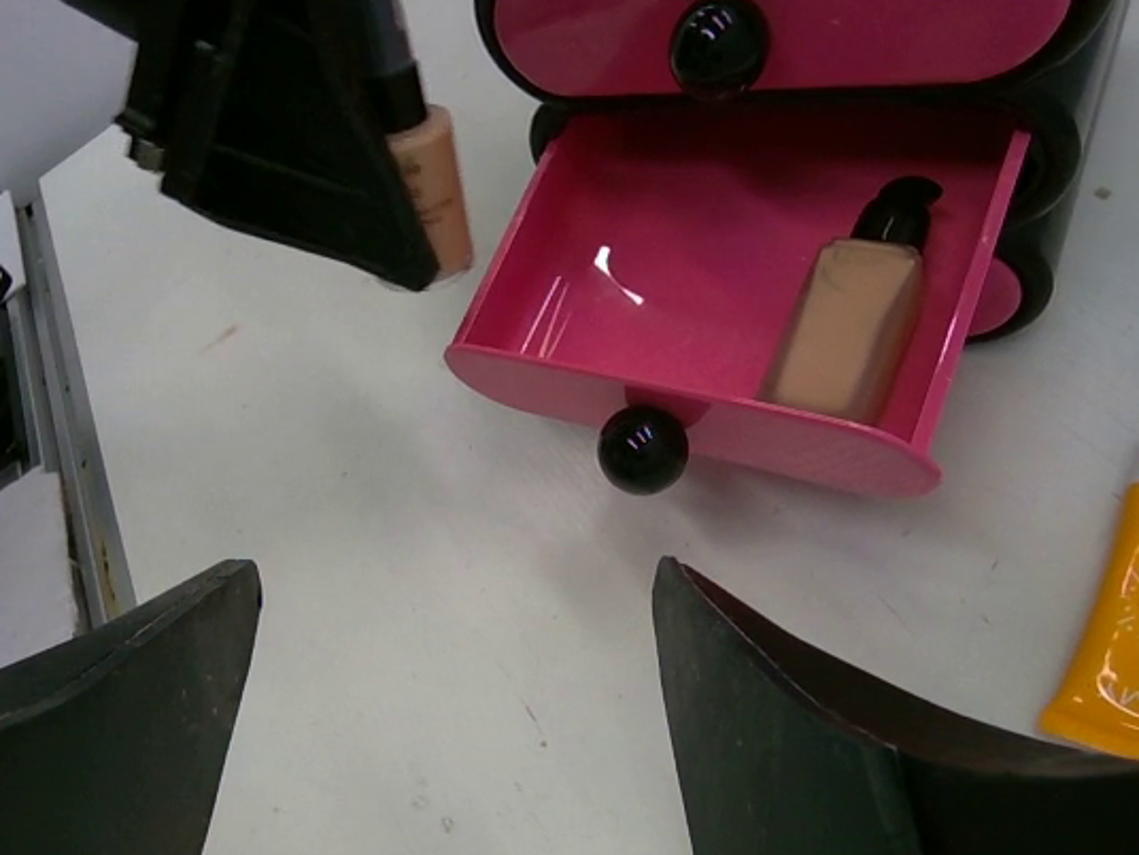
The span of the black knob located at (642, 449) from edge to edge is 2.9 cm.
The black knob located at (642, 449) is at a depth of 27.2 cm.
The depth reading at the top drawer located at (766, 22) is 24.9 cm.
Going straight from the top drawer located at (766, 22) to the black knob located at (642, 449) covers 13.4 cm.
